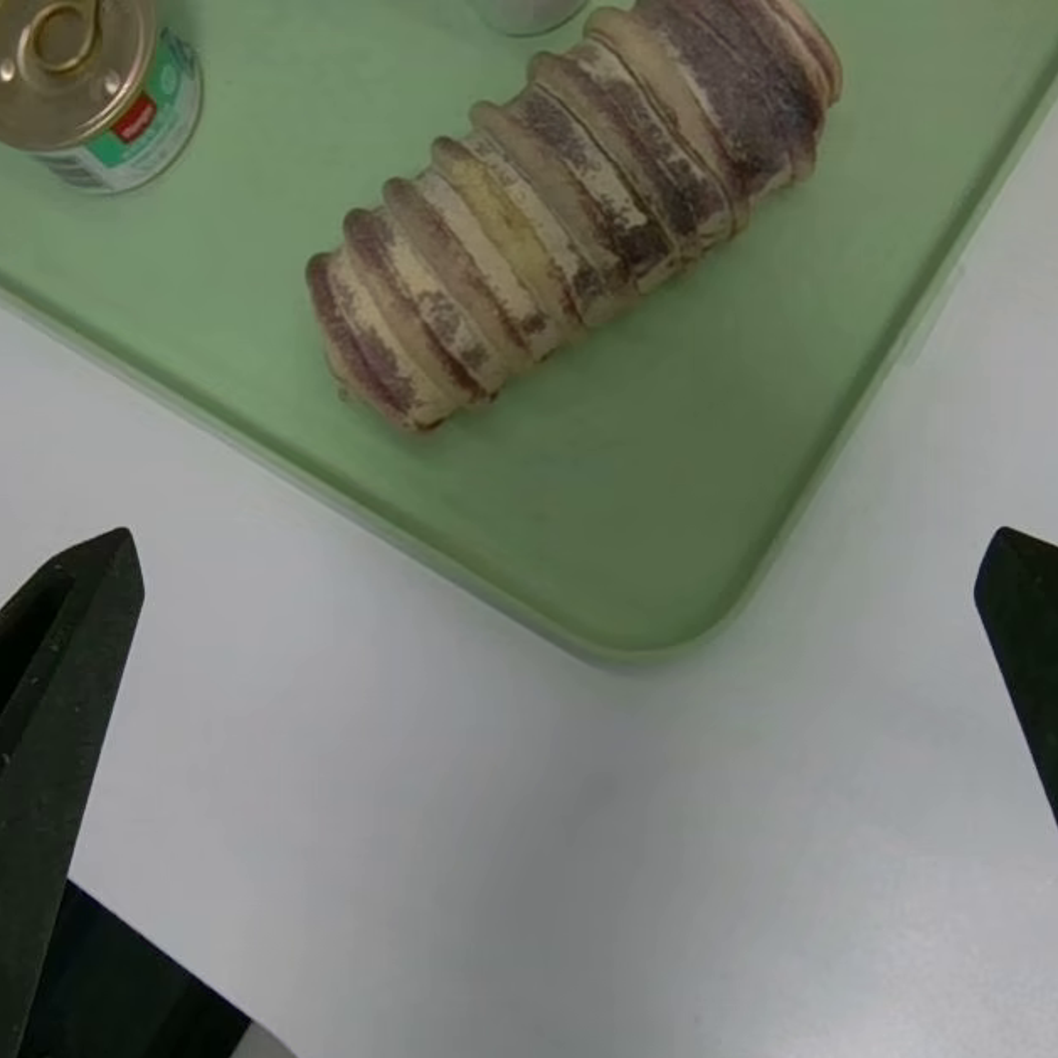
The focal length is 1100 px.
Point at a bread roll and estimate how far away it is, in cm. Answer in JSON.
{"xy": [564, 212], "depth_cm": 27.4}
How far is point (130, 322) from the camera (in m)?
0.35
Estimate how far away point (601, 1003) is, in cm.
29.6
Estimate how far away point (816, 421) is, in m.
0.30
